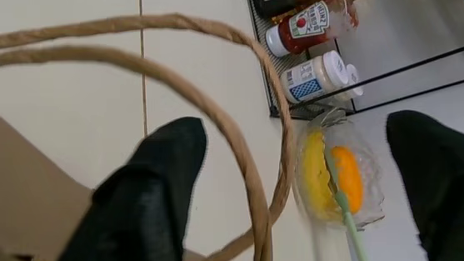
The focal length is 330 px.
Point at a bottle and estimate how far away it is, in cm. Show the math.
Pixel: (330, 18)
Edges: (266, 43), (354, 6)
Size in pixels = √((354 − 266)² + (43 − 6)²) = 95 px
Real size ≈ 14.6 cm
Depth = focal length × real size / size in pixels = 330 × 14.6 / 95 = 50.7 cm
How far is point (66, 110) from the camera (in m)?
0.242
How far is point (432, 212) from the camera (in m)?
0.075
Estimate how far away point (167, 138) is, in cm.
8.5
